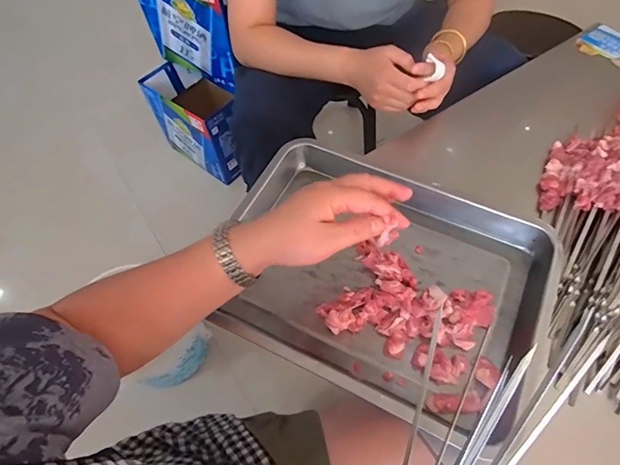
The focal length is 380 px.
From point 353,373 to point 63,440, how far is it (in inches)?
11.12

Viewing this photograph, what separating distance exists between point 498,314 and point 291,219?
0.292m

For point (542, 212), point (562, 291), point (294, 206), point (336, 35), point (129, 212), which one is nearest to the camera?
point (294, 206)

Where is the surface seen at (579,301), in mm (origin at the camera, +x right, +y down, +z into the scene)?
(320, 83, 436)

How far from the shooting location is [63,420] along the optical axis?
0.233m

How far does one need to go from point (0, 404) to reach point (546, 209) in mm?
589

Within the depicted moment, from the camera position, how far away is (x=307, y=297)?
48.5 centimetres

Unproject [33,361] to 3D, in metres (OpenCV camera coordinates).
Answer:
(-0.169, 0.080, 0.243)

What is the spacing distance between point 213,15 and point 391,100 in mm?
607

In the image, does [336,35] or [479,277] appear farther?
[336,35]

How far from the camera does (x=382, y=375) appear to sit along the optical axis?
0.427m

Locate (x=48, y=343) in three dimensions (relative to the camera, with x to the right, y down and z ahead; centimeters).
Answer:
(-18.0, 7.7, 27.3)

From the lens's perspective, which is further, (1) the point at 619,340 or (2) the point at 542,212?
(2) the point at 542,212

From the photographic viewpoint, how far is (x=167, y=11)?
104.9cm

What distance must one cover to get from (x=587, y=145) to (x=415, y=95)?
0.256m

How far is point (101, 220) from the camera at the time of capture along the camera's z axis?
7.857 ft

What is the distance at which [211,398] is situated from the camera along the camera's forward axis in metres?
0.939

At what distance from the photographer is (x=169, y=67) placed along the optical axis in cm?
120.1

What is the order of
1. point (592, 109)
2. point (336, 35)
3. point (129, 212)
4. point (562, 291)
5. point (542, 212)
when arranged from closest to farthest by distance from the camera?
1. point (562, 291)
2. point (542, 212)
3. point (592, 109)
4. point (336, 35)
5. point (129, 212)

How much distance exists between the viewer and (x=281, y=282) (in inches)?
19.44

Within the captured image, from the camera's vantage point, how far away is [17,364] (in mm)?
233

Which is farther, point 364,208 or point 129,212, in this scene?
point 129,212

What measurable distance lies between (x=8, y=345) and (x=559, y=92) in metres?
0.784
